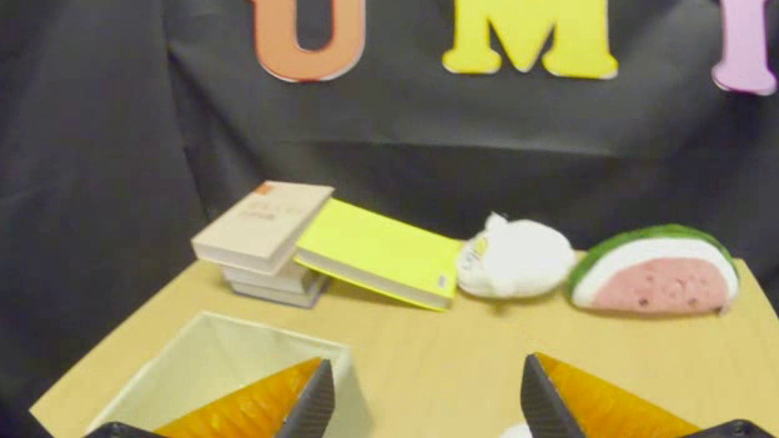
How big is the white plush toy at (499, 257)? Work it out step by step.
Real span ≈ 18.0 cm
Opposite edges: (461, 250), (568, 270)
Span in pixels = √((568 - 461)² + (270 - 250)²) = 109 px
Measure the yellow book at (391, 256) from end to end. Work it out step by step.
Real span ≈ 25.7 cm
Opposite edges: (307, 229), (455, 278)
Span in pixels = √((455 - 307)² + (278 - 229)²) = 156 px
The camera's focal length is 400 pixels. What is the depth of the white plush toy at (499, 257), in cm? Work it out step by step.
Depth = focal length · real span / span in pixels = 400 · 18.0 / 109 = 66.1 cm
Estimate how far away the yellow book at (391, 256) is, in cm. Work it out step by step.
Depth = focal length · real span / span in pixels = 400 · 25.7 / 156 = 65.9 cm
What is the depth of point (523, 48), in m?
0.71
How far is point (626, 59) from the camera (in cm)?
67.2
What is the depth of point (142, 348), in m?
0.48
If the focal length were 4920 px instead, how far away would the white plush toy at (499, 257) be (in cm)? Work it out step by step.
Depth = focal length · real span / span in pixels = 4920 · 18.0 / 109 = 812.5 cm
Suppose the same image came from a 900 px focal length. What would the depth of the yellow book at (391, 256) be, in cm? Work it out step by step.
Depth = focal length · real span / span in pixels = 900 · 25.7 / 156 = 148.3 cm
